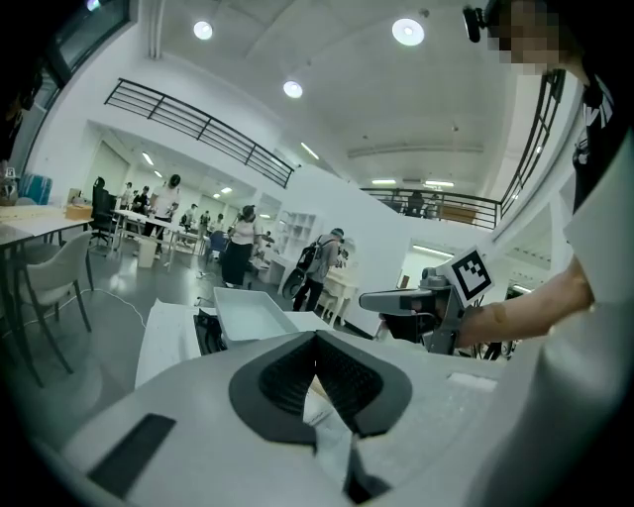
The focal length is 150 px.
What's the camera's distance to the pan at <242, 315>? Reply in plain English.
It's roughly 0.37 m from the lens.

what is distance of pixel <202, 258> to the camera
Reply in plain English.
That's 3.36 m.

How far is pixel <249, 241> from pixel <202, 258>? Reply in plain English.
About 2.07 m apart.

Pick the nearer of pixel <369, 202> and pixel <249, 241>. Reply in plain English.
Should be pixel <249, 241>.

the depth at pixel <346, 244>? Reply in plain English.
I'd estimate 2.93 m.

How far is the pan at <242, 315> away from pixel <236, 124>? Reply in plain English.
Estimated: 5.41 m.

